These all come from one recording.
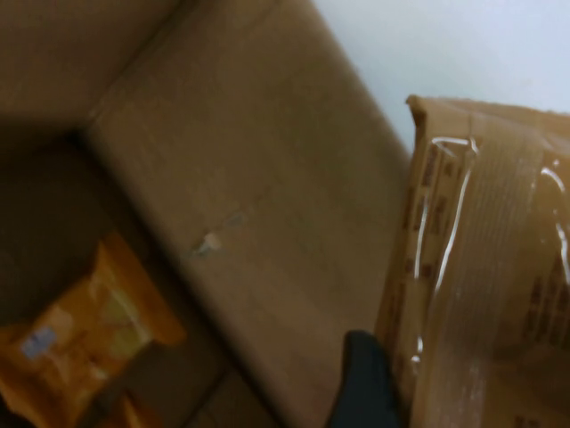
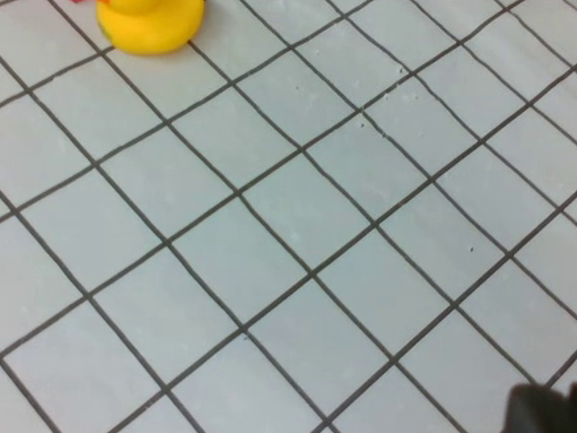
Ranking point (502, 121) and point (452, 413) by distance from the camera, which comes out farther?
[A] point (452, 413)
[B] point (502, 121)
B
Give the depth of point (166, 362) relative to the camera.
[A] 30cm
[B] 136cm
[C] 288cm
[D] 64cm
A
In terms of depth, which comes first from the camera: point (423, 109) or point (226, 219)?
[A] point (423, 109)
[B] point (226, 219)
B
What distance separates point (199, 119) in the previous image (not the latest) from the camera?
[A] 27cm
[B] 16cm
A
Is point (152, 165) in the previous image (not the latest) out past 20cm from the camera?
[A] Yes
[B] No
A
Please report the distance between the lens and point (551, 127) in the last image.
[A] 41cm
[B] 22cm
A
